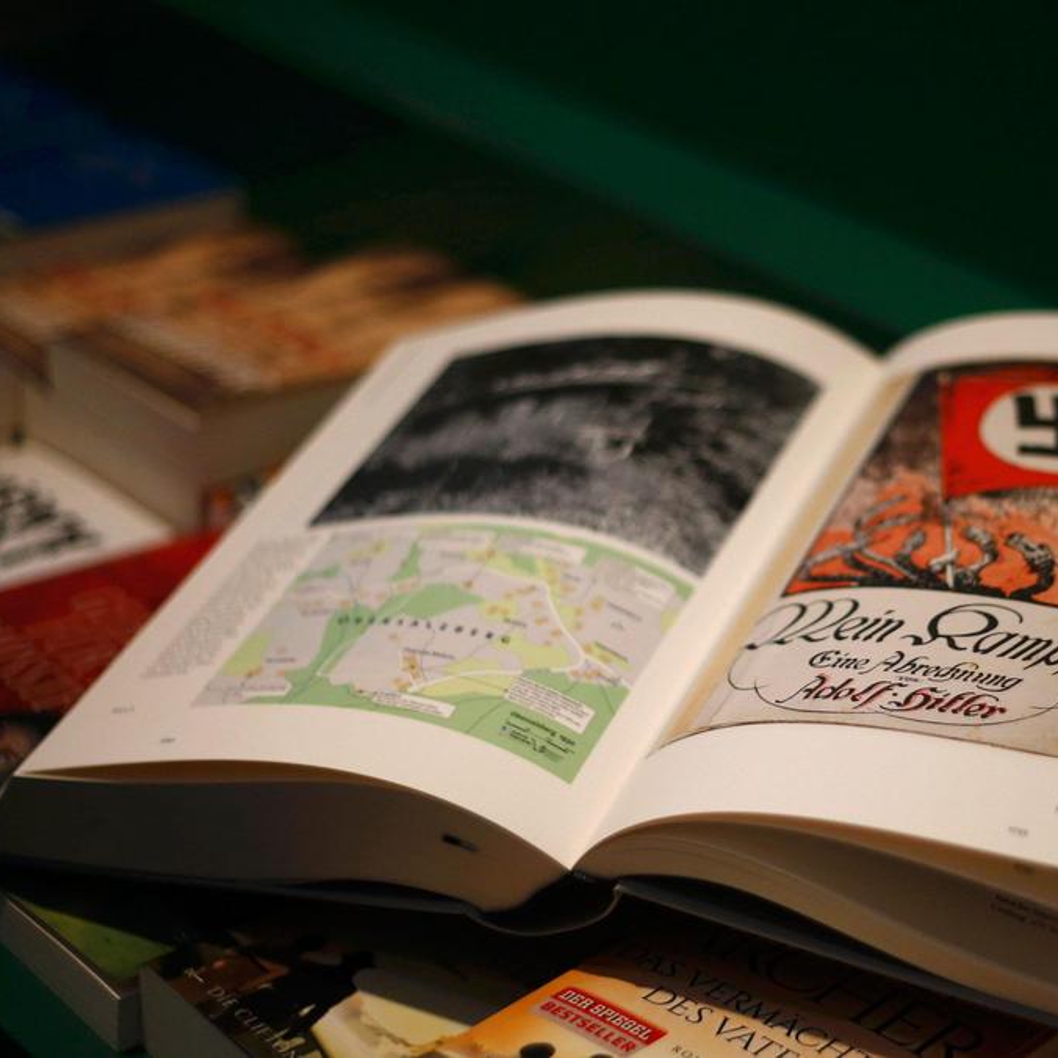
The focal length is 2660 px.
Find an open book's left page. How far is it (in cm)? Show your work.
Position in the image: (489, 567)
Endpoints: (22, 777), (856, 348)
Apparent size = √((856 - 22)² + (777 - 348)²) = 938 px
Actual size ≈ 26.3 cm
Depth = focal length · actual size / apparent size = 2660 · 26.3 / 938 = 74.6 cm
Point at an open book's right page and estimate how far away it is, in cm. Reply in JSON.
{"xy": [1055, 609], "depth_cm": 67.8}
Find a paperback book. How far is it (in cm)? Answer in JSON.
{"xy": [5, 168], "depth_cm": 106.4}
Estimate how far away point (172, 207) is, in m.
1.04
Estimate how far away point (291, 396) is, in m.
0.89
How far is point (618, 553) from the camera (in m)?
0.74
